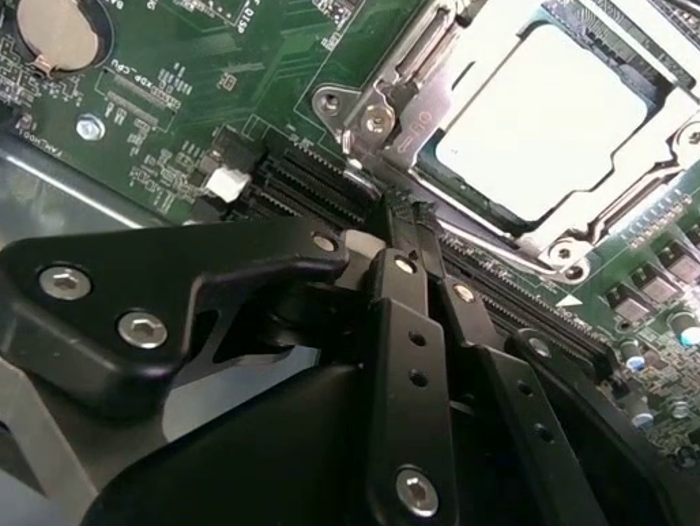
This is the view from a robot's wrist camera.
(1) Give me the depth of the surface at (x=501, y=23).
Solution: The surface at (x=501, y=23) lies at roughly 12.4 centimeters from the camera.
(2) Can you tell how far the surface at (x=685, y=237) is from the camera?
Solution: Looking through the camera, the surface at (x=685, y=237) is about 16.1 centimeters away.
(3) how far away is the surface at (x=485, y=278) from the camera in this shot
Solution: Seen from the camera, the surface at (x=485, y=278) lies at a depth of 17.2 centimeters.
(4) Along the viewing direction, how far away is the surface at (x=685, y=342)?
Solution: The z-distance from the camera to the surface at (x=685, y=342) is 17.5 centimeters.
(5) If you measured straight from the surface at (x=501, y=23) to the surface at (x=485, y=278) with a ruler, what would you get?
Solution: The vector from the surface at (x=501, y=23) to the surface at (x=485, y=278) has a length of 7.8 centimeters.
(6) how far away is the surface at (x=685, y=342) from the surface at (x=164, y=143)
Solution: A string stretched from the surface at (x=164, y=143) to the surface at (x=685, y=342) would measure 17.6 centimeters.
